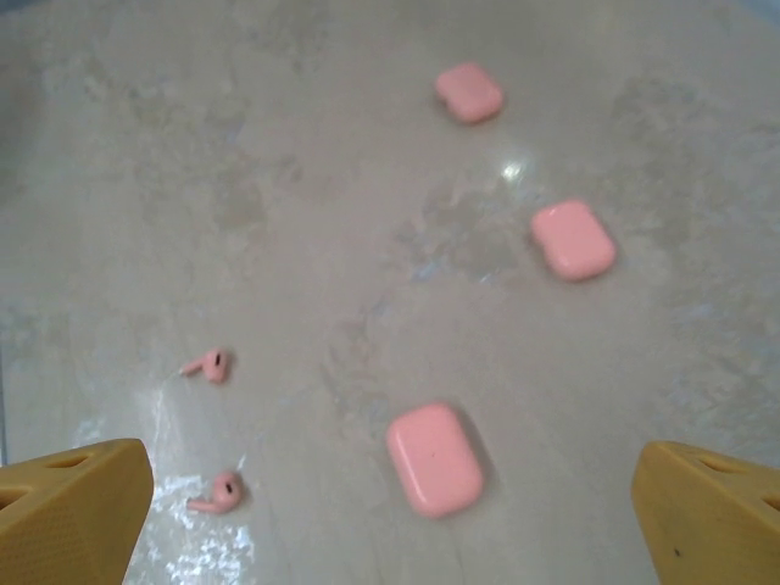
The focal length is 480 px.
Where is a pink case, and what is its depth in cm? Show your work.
Position in the image: (432, 453)
Edges: (413, 411), (456, 511)
Size in pixels = sqrt((456 - 413)^2 + (511 - 411)^2) = 109 px
Actual size: about 5.9 cm
Depth = focal length * actual size / size in pixels = 480 * 5.9 / 109 = 26.0 cm
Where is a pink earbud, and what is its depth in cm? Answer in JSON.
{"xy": [228, 488], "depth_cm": 28.6}
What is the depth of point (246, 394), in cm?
31.6
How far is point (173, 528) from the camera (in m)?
0.281
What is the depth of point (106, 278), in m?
0.369
